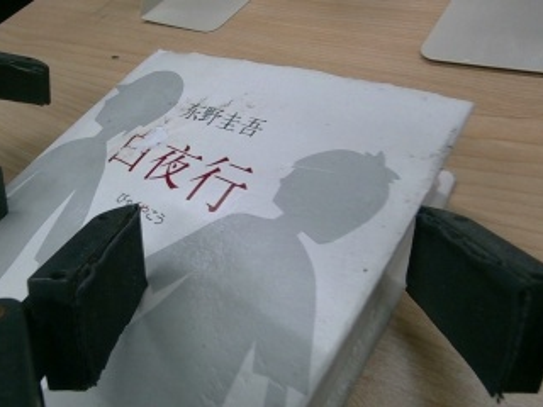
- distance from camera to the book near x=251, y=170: 4.5 inches
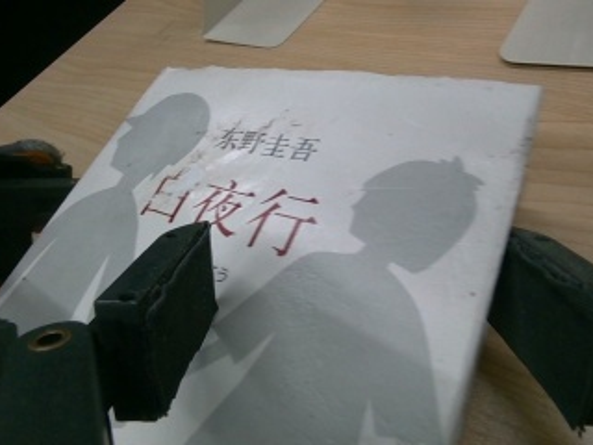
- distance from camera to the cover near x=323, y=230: 3.7 inches
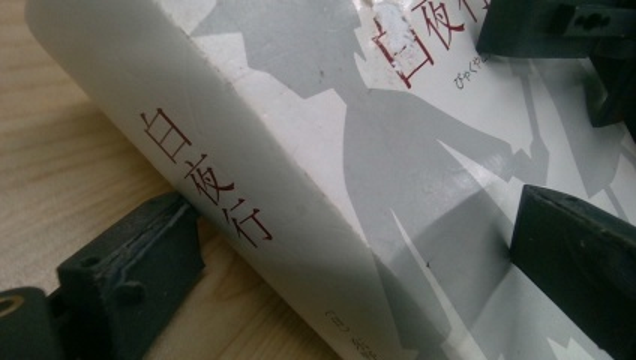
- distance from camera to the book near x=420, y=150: 3.1 inches
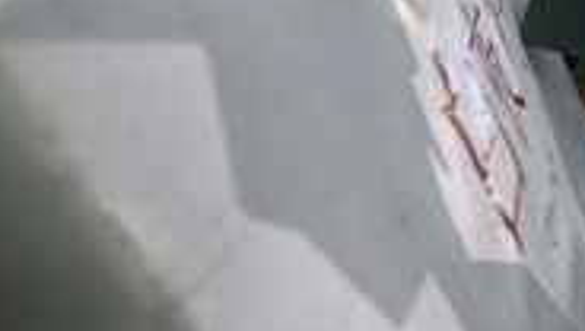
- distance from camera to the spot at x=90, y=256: 1.6 inches
